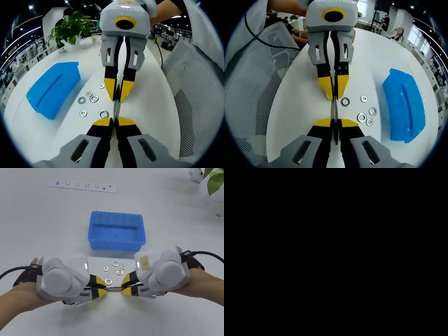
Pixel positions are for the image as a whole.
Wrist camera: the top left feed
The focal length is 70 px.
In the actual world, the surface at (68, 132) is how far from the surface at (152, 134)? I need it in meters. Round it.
0.15 m

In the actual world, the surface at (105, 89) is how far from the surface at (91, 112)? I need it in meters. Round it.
0.07 m

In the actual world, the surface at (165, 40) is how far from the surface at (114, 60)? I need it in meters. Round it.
5.35 m

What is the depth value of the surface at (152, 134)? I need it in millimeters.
92 mm

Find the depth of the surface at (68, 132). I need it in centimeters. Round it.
10 cm

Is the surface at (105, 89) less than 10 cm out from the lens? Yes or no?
no

